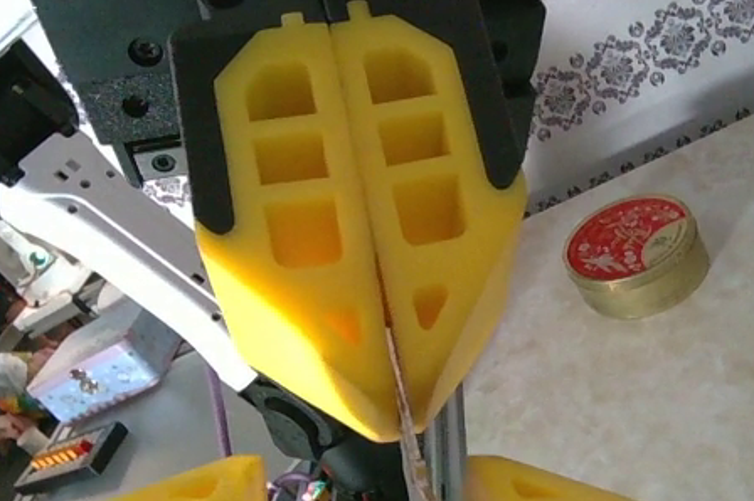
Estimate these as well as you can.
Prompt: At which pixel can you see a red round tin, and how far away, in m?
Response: (635, 258), 0.474 meters

